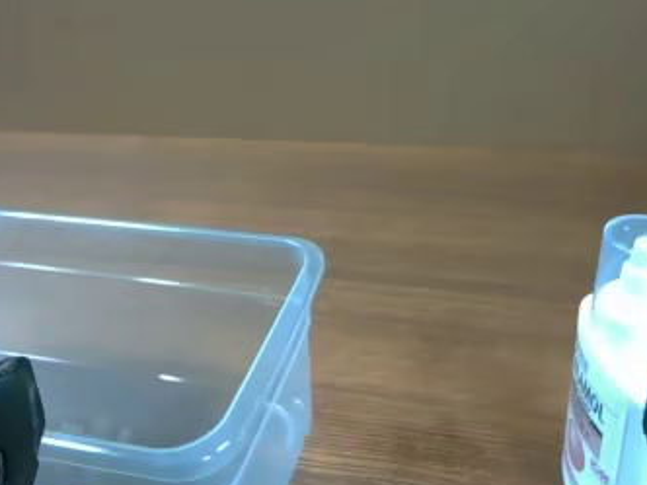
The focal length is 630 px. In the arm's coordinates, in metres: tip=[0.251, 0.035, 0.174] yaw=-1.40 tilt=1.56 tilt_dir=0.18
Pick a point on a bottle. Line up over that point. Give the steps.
Bottle: at (632, 306)
Where the gripper would land: below the image
Offset right in the image ≈ 0.092 m
Offset up in the image ≈ 0.110 m
Image right, in the arm's axes = (cos(yaw), sin(yaw)) = (cos(-1.40), sin(-1.40)) = (0.170, -0.985)
Image up, in the arm's axes = (-sin(yaw), cos(yaw)) = (0.985, 0.170)
Move = offset right × image right + offset up × image up = 0.092 × (0.170, -0.985) + 0.110 × (0.985, 0.170) = (0.124, -0.072) m
Target = tip + move = (0.251, 0.035) + (0.124, -0.072) = (0.375, -0.037) m
Distance to move = √(0.124² + (-0.072)²) = 0.143 m
Lined up to begin with (within 0.02 m)? 0.143 ≥ 0.02, so no
